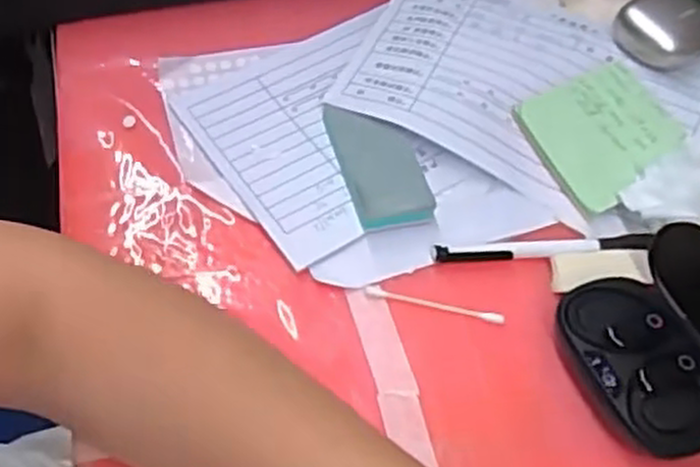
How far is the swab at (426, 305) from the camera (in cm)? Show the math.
Opposite edges: (366, 291), (504, 320)
Actual size: about 7.4 cm
Size in the image = sqrt((504 - 366)^2 + (320 - 291)^2) = 141 px
Focal length: about 790 px
Distance from the camera = focal length * actual size / size in the image = 790 * 7.4 / 141 = 41.5 cm
